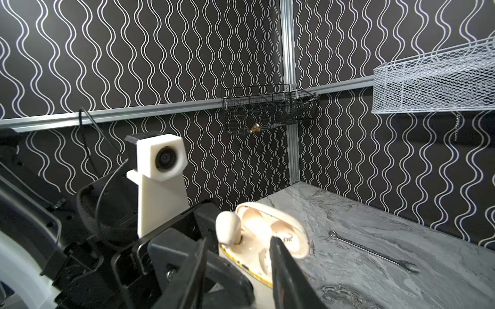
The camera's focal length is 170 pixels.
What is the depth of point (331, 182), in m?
0.745
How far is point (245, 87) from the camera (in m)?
0.702
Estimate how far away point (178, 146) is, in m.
0.148
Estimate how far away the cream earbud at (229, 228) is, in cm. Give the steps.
True size ≈ 1.5 cm
Edges: (215, 228), (240, 228)
Size in the image = 240 − 215 = 25 px
Depth = focal length × true size ÷ size in the image = 170 × 1.5 ÷ 25 = 10.2 cm
